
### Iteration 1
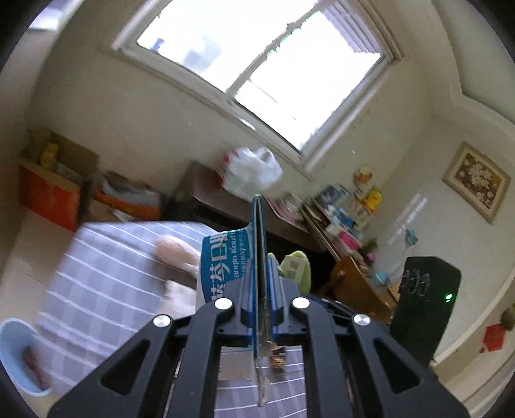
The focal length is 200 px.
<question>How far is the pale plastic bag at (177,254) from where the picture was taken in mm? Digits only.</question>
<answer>304</answer>
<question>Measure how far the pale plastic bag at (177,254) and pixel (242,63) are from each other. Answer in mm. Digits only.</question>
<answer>1133</answer>

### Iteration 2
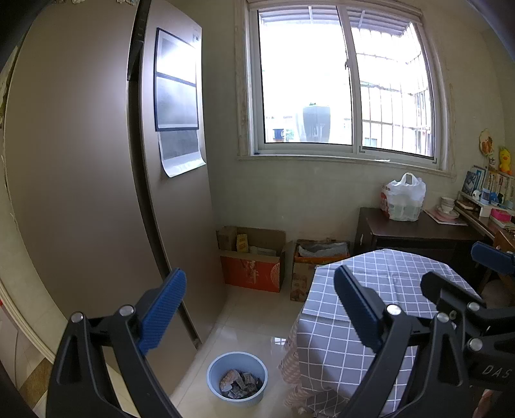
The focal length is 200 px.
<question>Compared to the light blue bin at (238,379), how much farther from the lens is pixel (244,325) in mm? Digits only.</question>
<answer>430</answer>
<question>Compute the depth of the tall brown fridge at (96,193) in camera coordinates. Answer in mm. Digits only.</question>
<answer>397</answer>
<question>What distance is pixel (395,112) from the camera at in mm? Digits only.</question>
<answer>1025</answer>
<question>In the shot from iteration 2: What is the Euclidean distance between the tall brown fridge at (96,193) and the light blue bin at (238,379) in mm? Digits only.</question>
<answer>949</answer>
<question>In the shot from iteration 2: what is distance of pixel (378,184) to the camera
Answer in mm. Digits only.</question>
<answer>1124</answer>
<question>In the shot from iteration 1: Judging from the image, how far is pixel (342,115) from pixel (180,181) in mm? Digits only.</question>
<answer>1195</answer>
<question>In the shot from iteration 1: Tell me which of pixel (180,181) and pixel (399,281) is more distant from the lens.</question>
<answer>pixel (399,281)</answer>
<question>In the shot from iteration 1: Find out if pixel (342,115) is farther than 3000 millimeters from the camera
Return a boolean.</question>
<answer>false</answer>
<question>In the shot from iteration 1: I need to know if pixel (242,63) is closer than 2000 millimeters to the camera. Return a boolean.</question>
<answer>true</answer>
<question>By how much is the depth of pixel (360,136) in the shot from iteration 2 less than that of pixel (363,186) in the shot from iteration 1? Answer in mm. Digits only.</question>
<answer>438</answer>
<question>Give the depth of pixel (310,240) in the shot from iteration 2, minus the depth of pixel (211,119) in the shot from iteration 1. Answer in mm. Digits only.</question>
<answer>501</answer>
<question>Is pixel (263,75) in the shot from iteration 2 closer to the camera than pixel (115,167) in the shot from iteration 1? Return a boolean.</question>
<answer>false</answer>
